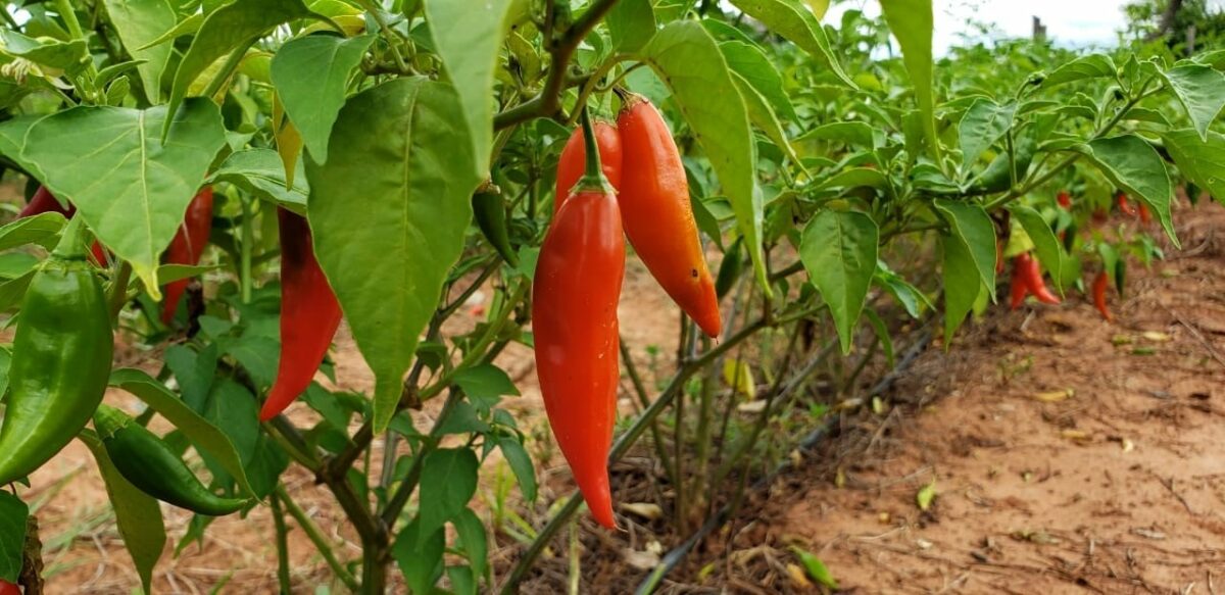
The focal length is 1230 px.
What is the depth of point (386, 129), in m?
0.328
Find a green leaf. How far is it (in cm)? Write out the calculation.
Location: (392, 218)
Edge pixels: (375, 429), (404, 79)
Size in pixels = sqrt((404 - 375)^2 + (429 - 79)^2) = 351 px
Actual size: about 9.1 cm
Distance from the camera = focal length * actual size / size in pixels = 1230 * 9.1 / 351 = 31.9 cm
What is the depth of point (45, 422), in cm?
38.7
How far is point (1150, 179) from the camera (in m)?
0.561
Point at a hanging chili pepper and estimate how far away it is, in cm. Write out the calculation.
Location: (583, 326)
Edge pixels: (583, 112), (601, 525)
Size in pixels = sqrt((601 - 583)^2 + (525 - 112)^2) = 413 px
Actual size: about 13.1 cm
Distance from the camera = focal length * actual size / size in pixels = 1230 * 13.1 / 413 = 39.0 cm
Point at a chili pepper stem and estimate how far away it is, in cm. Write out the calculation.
Location: (593, 161)
Edge pixels: (584, 105), (595, 191)
Size in pixels = sqrt((595 - 584)^2 + (191 - 105)^2) = 87 px
Actual size: about 2.7 cm
Distance from the camera = focal length * actual size / size in pixels = 1230 * 2.7 / 87 = 38.2 cm
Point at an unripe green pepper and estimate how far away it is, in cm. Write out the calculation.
Location: (155, 465)
Edge pixels: (93, 417), (222, 514)
Size in pixels = sqrt((222 - 93)^2 + (514 - 417)^2) = 161 px
Actual size: about 6.0 cm
Distance from the camera = focal length * actual size / size in pixels = 1230 * 6.0 / 161 = 45.8 cm
